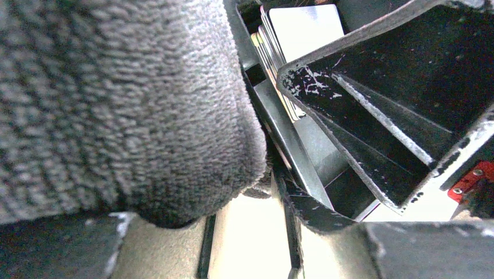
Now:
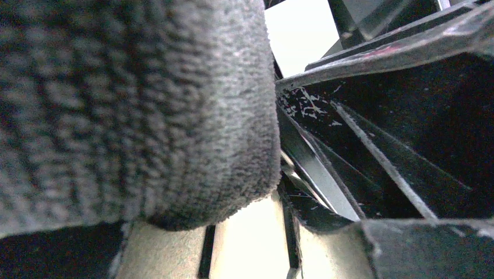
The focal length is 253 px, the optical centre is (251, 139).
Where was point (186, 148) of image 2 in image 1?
[141, 136]
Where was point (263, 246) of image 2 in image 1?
[263, 238]
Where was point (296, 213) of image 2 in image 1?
on the gripper
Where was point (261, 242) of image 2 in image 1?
[261, 233]
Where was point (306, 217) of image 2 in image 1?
on the gripper
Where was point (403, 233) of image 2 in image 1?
on the gripper
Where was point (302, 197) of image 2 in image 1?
on the gripper
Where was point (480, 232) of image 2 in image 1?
on the gripper
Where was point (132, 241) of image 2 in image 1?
on the gripper
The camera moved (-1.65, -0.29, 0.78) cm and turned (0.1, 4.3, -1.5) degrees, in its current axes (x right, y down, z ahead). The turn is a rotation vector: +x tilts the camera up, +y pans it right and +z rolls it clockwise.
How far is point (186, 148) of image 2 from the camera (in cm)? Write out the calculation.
In image 1: (141, 136)
Lens distortion: small
Without the rotation = (141, 136) rotated by (-0.1, -4.3, 1.5) degrees = (118, 133)
Shift in x = 118 - 186 = -68 px
Pixels from centre = 118 - 251 = -133 px
Depth = (focal length · move right - pixels from centre · move ahead) / shift = (253 · (-1.65) - (-133) · 0.78) / (-68) = (-417.45 - (-103.74)) / (-68) = -313.71 / (-68) = 4.6 cm
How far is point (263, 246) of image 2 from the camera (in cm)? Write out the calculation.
In image 1: (263, 238)
Lens distortion: small
Without the rotation = (263, 238) rotated by (-0.1, -4.3, 1.5) degrees = (241, 239)
Shift in x = 241 - 263 = -22 px
Pixels from centre = 241 - 251 = -10 px
Depth = (focal length · move right - pixels from centre · move ahead) / shift = (253 · (-1.65) - (-10) · 0.78) / (-22) = (-417.45 - (-7.8)) / (-22) = -409.65 / (-22) = 18.6 cm
